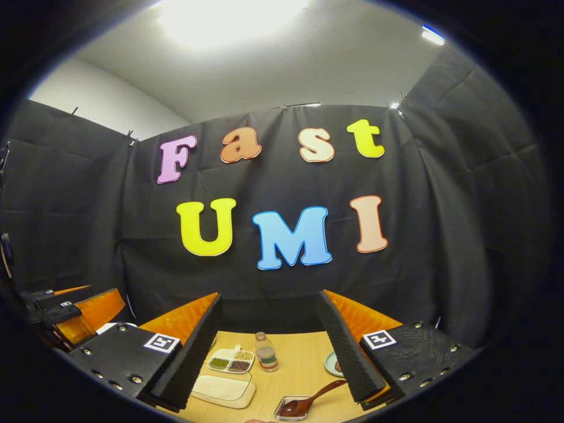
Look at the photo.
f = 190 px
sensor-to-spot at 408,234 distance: 78 centimeters
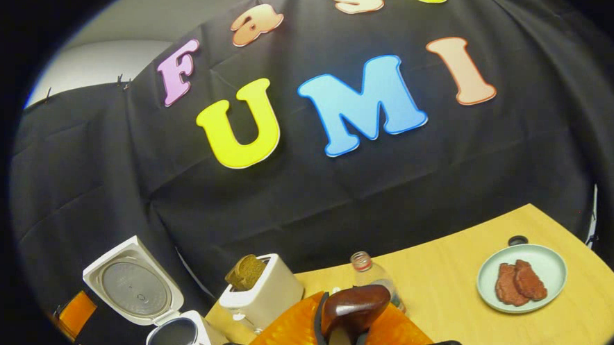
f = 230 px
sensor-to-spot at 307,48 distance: 65 centimeters
